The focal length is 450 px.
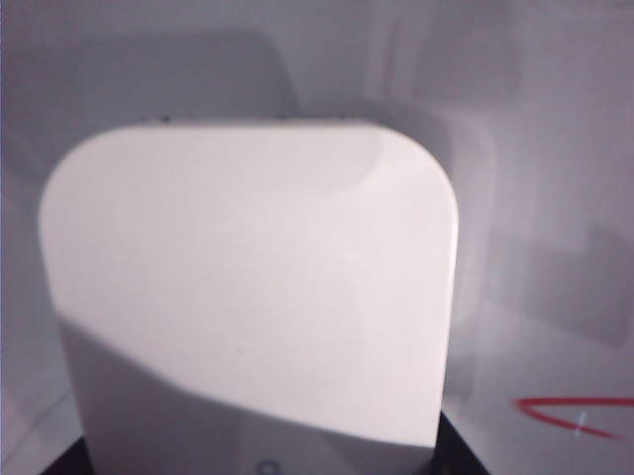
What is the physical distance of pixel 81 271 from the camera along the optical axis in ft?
0.221

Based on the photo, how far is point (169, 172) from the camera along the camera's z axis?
64 millimetres

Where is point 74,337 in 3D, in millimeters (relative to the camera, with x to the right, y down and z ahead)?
(-38, 16, 70)

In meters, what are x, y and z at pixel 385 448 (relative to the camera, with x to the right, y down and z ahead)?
(0.011, 0.036, 0.076)

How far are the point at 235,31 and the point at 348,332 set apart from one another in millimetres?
107

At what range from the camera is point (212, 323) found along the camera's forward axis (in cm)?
7.0

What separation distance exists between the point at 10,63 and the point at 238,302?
0.422ft

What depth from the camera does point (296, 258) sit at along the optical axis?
6.7 cm

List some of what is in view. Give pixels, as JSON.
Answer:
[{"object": "red stroke", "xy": [577, 402]}]

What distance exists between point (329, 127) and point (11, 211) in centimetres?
13.7

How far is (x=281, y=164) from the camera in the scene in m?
0.064

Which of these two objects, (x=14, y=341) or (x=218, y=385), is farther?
(x=14, y=341)

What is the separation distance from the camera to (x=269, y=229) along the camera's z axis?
66mm

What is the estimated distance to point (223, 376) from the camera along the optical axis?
0.072 metres

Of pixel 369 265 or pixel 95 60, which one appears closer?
pixel 369 265

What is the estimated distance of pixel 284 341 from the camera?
71 millimetres

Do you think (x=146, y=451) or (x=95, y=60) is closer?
(x=146, y=451)

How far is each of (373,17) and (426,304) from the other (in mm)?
98
